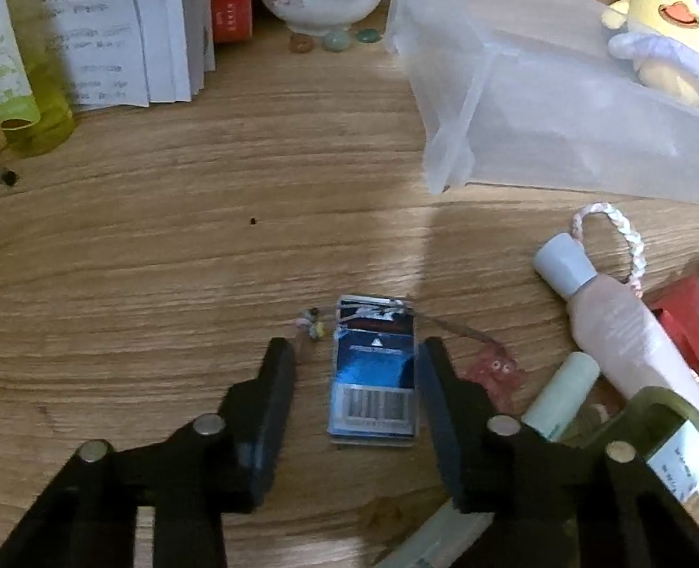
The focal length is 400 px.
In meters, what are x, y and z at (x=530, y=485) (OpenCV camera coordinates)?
(0.032, 0.037, 0.059)

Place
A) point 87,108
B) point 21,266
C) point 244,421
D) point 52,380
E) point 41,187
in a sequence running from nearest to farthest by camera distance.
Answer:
point 244,421, point 52,380, point 21,266, point 41,187, point 87,108

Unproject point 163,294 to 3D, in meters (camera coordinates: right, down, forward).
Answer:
(-0.070, 0.005, 0.139)

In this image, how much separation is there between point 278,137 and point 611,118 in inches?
6.38

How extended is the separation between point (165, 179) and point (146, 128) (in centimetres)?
4.7

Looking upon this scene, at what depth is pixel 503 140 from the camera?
0.507ft

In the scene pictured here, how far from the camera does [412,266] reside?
0.516 ft

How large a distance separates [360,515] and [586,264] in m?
0.124

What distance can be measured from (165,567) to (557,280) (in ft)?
0.513

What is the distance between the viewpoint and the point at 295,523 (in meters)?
0.105

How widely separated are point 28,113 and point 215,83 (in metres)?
0.116

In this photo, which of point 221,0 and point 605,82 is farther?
point 221,0

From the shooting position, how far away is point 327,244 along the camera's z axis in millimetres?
158

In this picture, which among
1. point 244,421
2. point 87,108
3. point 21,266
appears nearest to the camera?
point 244,421

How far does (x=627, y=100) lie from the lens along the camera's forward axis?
0.130 m

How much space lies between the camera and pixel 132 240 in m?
0.149

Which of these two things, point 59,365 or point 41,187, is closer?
point 59,365

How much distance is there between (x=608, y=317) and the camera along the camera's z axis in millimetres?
130

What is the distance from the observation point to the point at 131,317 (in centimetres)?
13.3

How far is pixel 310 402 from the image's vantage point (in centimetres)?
12.6

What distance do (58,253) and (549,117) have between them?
0.221m

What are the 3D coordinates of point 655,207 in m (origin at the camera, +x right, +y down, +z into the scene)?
(0.197, -0.044, 0.198)

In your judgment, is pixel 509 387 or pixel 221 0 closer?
pixel 509 387
